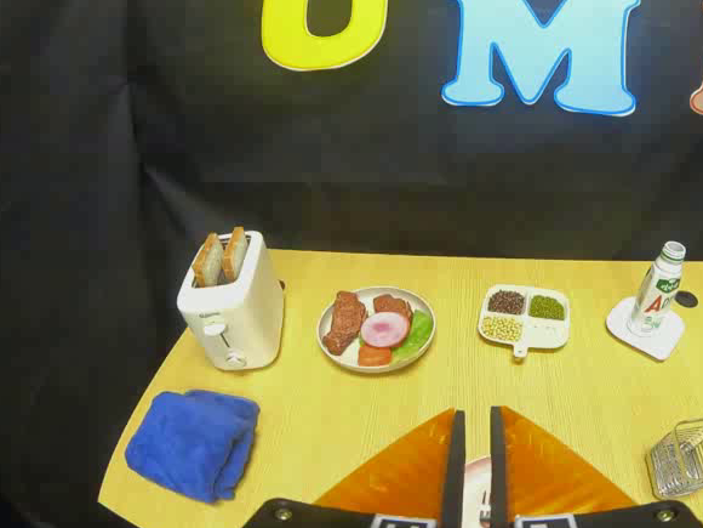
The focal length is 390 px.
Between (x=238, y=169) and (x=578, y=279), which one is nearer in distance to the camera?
(x=578, y=279)

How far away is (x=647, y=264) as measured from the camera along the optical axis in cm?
70.7

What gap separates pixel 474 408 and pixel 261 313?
0.34m

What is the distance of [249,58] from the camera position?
64.0 centimetres

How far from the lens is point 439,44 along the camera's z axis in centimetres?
55.8

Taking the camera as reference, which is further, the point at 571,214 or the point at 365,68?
the point at 571,214

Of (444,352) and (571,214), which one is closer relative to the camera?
(444,352)

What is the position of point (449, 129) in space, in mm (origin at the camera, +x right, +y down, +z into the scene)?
(164, -279, 652)

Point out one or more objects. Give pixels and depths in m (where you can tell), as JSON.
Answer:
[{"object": "bottle", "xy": [659, 291], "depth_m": 0.474}, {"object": "wire cutlery holder", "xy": [692, 455]}, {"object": "food plate", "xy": [376, 328], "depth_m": 0.621}, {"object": "blue cloth", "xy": [193, 442], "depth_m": 0.420}, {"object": "fork", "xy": [484, 509]}, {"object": "bench", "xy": [573, 386], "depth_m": 0.492}]

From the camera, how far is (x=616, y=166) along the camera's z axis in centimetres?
60.6

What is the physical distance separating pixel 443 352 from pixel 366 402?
0.514ft

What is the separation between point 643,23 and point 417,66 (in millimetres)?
430

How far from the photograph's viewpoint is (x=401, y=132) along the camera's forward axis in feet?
2.23

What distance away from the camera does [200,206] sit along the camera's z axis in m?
0.89

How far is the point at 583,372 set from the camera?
0.51 metres

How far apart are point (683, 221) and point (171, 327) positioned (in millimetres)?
1365

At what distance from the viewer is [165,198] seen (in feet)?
2.94

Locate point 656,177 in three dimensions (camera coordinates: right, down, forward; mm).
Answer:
(599, -203, 591)
